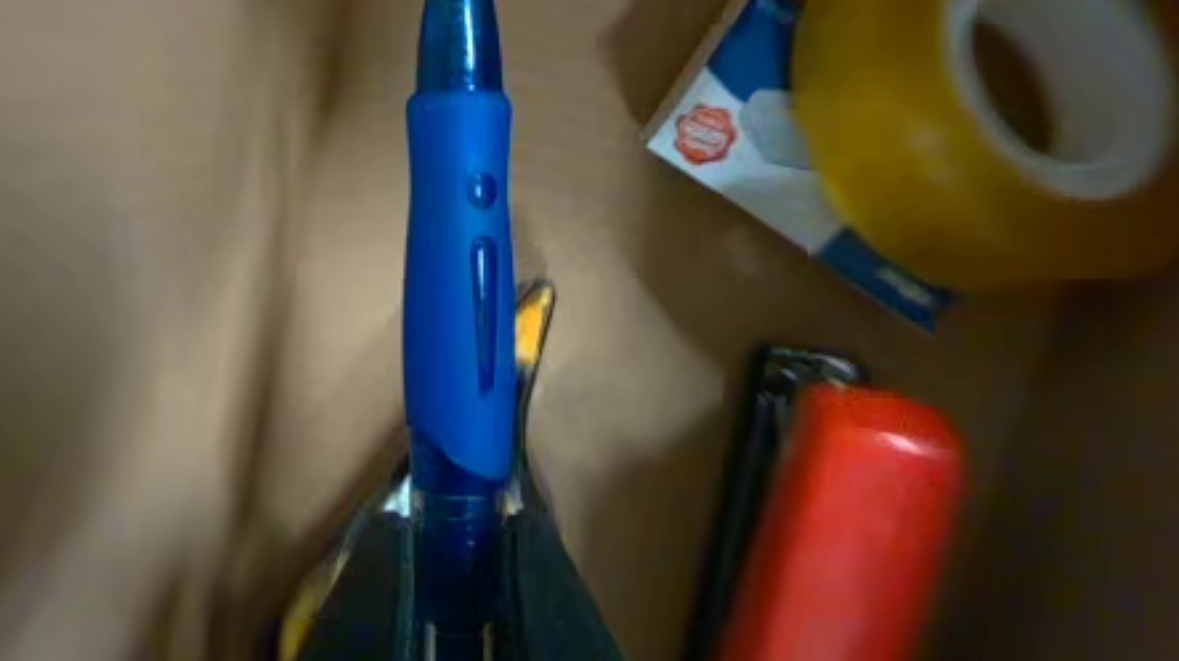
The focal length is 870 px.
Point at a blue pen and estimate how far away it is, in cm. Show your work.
Position in the image: (458, 285)
Endpoints: (404, 326), (511, 326)
Size in pixels = 511 - 404 = 107 px
Real size ≈ 1.1 cm
Distance from the camera = focal length · real size / size in pixels = 870 · 1.1 / 107 = 8.9 cm
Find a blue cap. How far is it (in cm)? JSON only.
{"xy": [458, 65], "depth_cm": 8.5}
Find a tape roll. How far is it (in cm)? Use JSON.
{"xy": [1007, 59], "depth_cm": 12.1}
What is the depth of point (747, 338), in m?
0.152
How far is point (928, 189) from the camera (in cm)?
11.5
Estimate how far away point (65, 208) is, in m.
0.086
